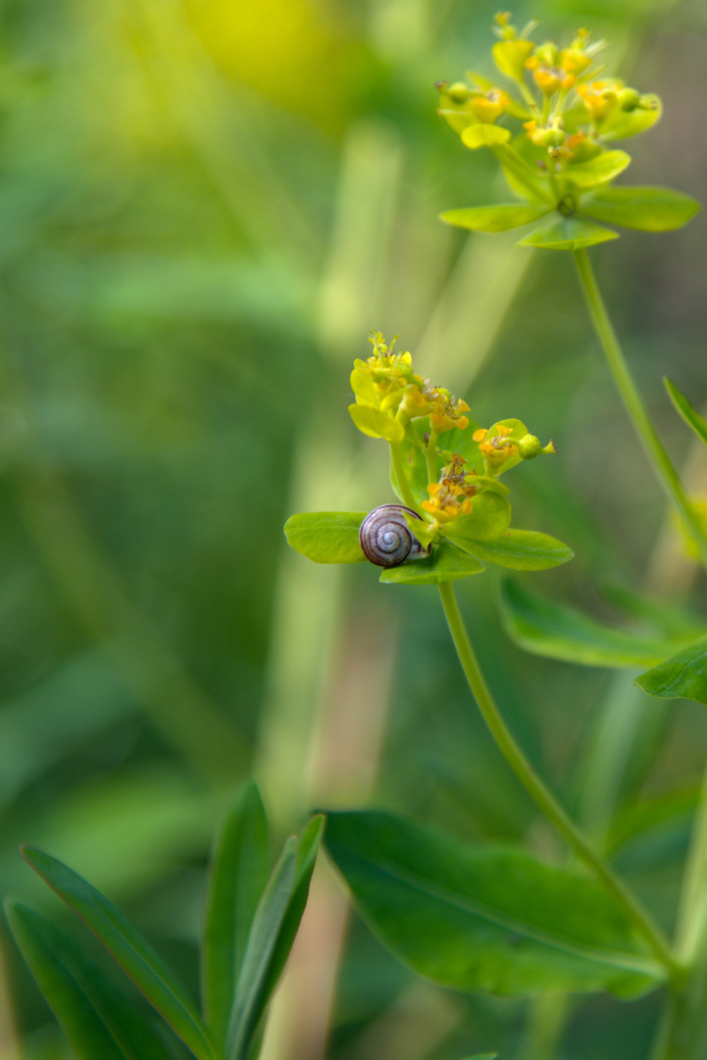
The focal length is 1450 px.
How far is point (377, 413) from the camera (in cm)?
21.1
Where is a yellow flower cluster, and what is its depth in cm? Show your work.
Location: (551, 94)
Endpoints: (439, 81), (659, 111)
Size in the image = √((659 - 439)² + (111 - 81)²) = 222 px
Actual size ≈ 3.6 cm
Depth = focal length · actual size / size in the image = 1450 · 3.6 / 222 = 23.5 cm
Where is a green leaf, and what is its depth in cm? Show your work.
Location: (484, 913)
Endpoints: (326, 843), (656, 980)
Size in the image = √((656 - 326)² + (980 - 843)²) = 357 px
Actual size ≈ 6.1 cm
Depth = focal length · actual size / size in the image = 1450 · 6.1 / 357 = 24.8 cm
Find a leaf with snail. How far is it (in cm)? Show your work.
Location: (434, 567)
Endpoints: (378, 579), (479, 559)
Size in the image = √((479 - 378)² + (579 - 559)²) = 103 px
Actual size ≈ 1.5 cm
Depth = focal length · actual size / size in the image = 1450 · 1.5 / 103 = 21.1 cm
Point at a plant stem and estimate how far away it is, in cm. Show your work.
Location: (544, 792)
Endpoints: (439, 588), (671, 977)
Size in the image = √((671 - 439)² + (977 - 588)²) = 453 px
Actual size ≈ 6.9 cm
Depth = focal length · actual size / size in the image = 1450 · 6.9 / 453 = 22.1 cm
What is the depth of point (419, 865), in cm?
24.7
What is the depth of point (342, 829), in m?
0.242
